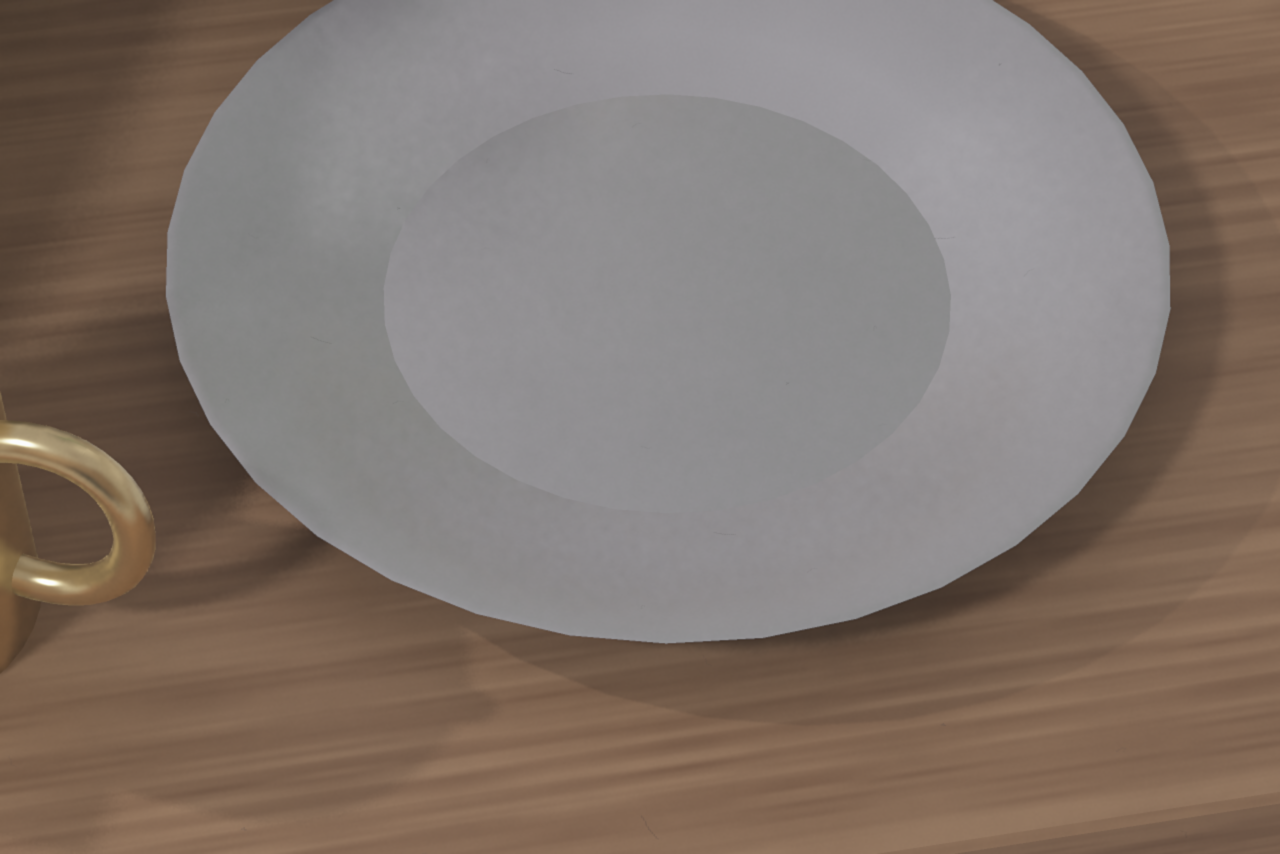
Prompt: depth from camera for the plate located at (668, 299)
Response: 83.8 cm

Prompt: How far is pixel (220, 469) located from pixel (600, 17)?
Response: 18.6 cm

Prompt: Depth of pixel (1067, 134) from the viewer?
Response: 85.7 cm

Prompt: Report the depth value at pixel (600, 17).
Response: 89.8 cm

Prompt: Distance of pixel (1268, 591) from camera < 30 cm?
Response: no

